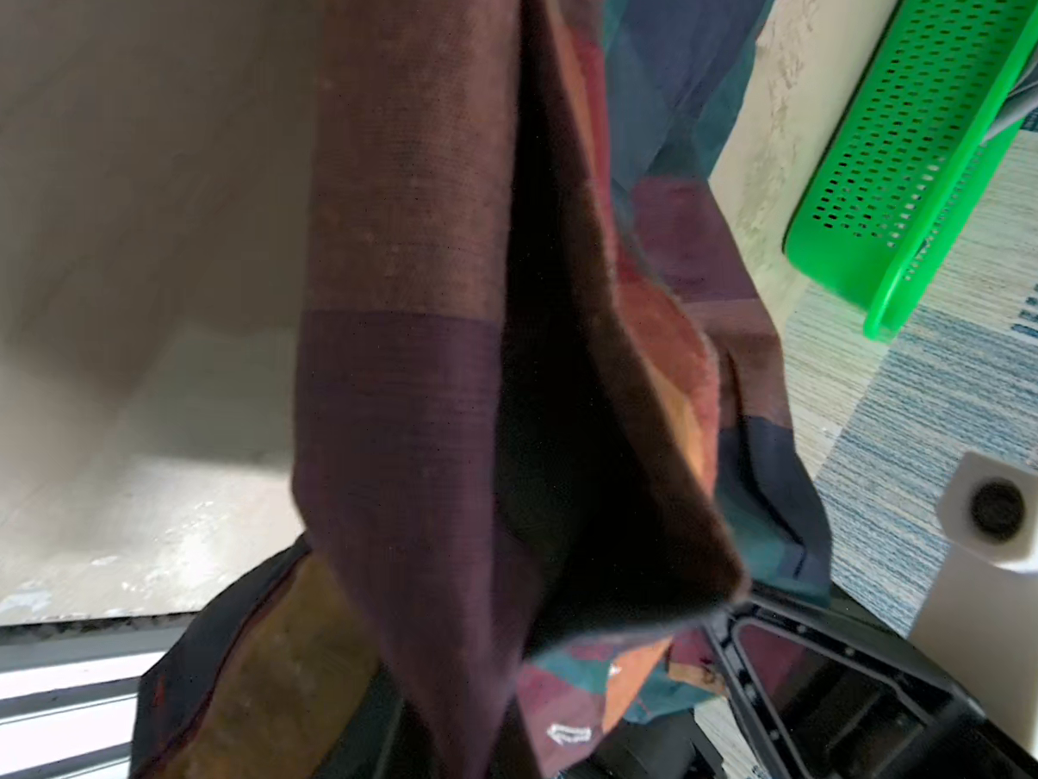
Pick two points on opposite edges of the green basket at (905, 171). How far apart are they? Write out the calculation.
Physical size ≈ 10.6 cm
Edge pixels: (887, 29), (1009, 91)
Size in pixels = √((1009 - 887)² + (91 - 29)²) = 137 px
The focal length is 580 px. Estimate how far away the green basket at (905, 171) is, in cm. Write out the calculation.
Depth = focal length × physical size / size in pixels = 580 × 10.6 / 137 = 44.9 cm
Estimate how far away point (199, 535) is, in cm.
19.9
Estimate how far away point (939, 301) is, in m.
0.653
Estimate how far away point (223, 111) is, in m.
0.147
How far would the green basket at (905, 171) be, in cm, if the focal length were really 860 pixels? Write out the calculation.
Depth = focal length × physical size / size in pixels = 860 × 10.6 / 137 = 66.5 cm
